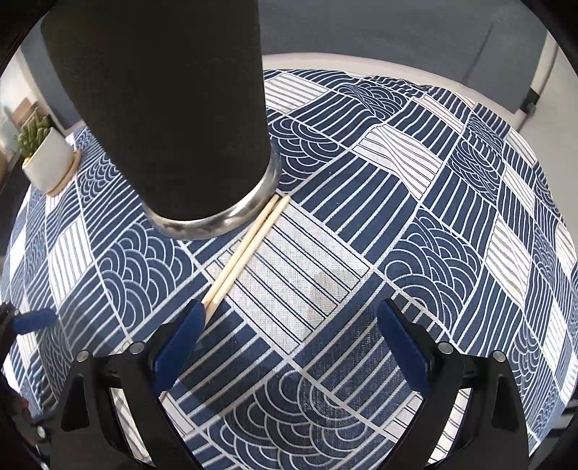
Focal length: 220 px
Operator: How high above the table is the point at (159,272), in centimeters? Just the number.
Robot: 0.0
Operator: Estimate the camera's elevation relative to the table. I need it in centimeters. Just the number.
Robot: 12.8
